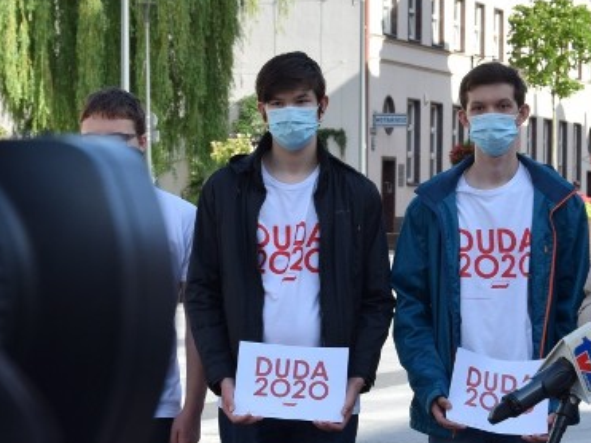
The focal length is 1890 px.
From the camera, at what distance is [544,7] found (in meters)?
67.3

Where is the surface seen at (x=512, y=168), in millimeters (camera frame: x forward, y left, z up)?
(7025, -810, 200)

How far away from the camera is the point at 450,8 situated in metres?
69.9

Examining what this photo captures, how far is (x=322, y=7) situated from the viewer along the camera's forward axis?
208 ft

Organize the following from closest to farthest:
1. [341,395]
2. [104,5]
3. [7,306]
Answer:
[7,306] < [341,395] < [104,5]

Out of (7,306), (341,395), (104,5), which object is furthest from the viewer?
(104,5)

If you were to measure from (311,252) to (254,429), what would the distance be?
66 cm

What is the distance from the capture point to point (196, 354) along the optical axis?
706 cm

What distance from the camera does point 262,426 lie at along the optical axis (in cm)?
667

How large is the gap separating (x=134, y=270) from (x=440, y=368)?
5.13m

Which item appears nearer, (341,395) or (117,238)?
(117,238)

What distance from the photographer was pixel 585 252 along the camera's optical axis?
6897 mm

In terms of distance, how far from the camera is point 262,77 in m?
7.13

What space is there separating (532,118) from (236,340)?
7062cm

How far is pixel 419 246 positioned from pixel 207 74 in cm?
2561

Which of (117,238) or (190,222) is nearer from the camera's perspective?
(117,238)

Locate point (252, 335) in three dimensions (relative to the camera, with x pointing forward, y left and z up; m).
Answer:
(6.76, 0.15, -0.41)

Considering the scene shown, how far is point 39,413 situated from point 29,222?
21 centimetres

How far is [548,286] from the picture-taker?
6.81 m

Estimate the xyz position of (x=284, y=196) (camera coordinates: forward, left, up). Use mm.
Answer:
(6866, 40, 90)

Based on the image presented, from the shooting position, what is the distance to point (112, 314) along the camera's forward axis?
1646mm

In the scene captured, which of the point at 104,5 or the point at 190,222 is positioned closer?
the point at 190,222

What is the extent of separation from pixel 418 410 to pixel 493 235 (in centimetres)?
69
